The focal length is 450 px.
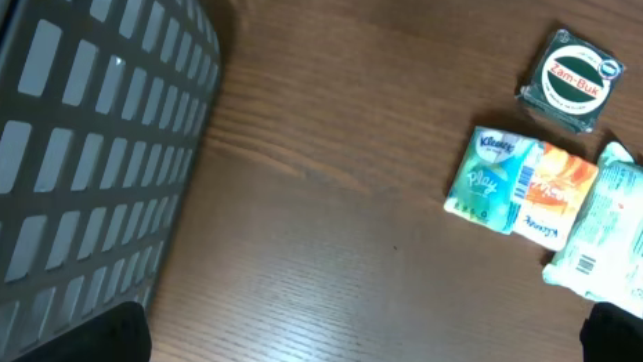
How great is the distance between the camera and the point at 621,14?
1.178ft

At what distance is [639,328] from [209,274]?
1.175 feet

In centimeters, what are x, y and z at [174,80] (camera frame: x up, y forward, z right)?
(6.4, 29.5, -9.3)

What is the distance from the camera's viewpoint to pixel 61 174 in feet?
0.66

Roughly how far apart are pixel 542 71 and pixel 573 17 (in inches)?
2.73

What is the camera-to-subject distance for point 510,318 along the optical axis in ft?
1.20

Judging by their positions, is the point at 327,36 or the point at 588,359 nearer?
the point at 588,359

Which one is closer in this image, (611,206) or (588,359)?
(588,359)

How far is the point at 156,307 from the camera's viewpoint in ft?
1.31

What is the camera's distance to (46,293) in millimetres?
218

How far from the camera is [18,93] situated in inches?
6.26

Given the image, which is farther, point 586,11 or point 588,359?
point 586,11

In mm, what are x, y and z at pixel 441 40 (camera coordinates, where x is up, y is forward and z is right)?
(121, 375, 104)

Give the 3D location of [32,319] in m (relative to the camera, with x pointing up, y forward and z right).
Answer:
(-0.062, 0.213, -0.128)

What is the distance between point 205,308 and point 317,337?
99 millimetres

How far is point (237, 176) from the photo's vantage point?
1.289 ft

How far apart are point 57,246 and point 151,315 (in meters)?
0.20

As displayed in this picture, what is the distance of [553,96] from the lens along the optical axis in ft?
1.12

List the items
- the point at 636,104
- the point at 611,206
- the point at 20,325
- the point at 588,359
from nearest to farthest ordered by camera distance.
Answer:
the point at 588,359
the point at 20,325
the point at 611,206
the point at 636,104

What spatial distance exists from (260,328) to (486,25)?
1.058 ft

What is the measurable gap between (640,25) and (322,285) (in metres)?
0.35

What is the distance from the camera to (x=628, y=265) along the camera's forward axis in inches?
12.75

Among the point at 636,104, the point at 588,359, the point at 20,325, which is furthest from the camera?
the point at 636,104
